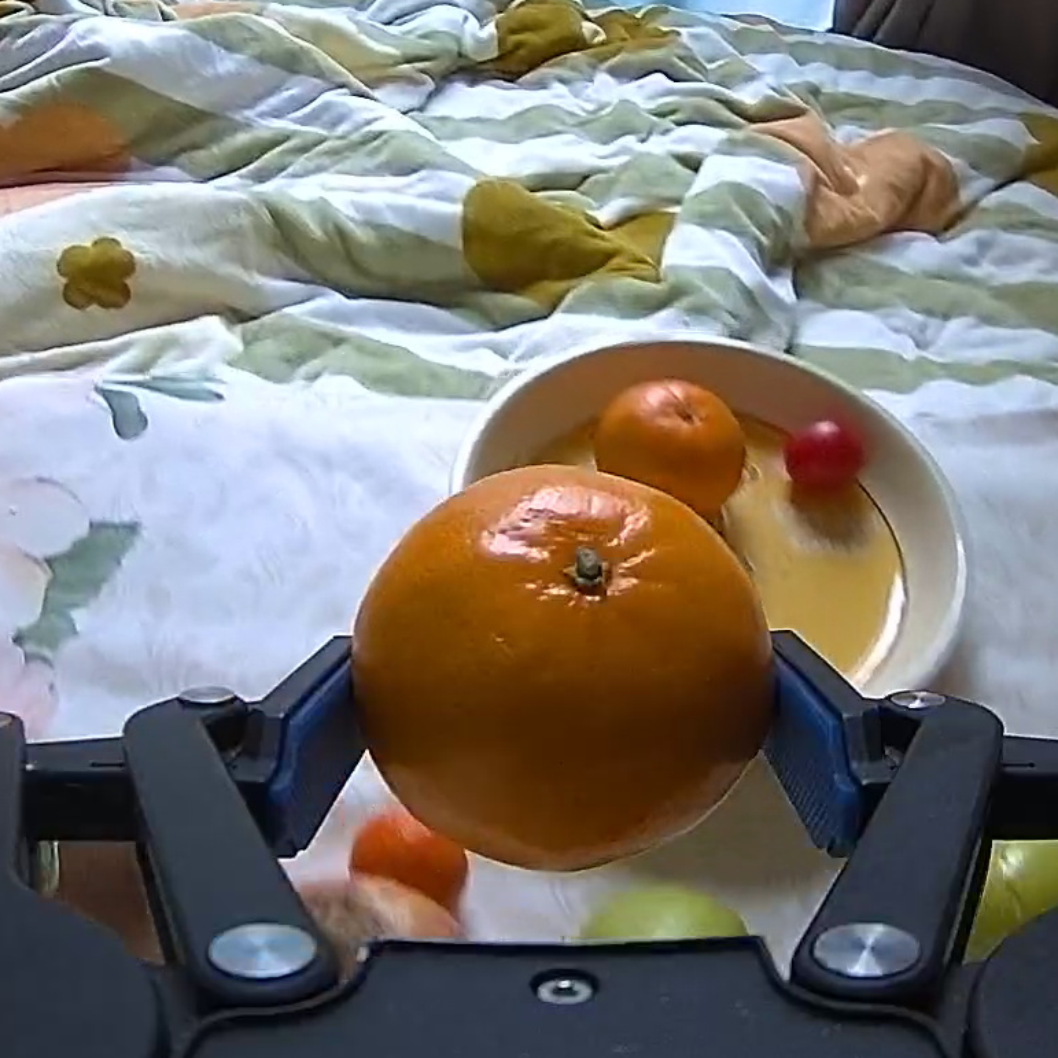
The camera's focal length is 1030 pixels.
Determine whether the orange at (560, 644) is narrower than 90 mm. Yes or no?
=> Yes
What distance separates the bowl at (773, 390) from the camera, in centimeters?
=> Close to 43.6 cm.
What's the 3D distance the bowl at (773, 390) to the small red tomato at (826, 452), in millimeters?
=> I get 44 mm.
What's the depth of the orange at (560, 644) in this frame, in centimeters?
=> Roughly 11.3 cm.
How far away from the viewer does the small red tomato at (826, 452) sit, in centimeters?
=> 40.3 cm, roughly.
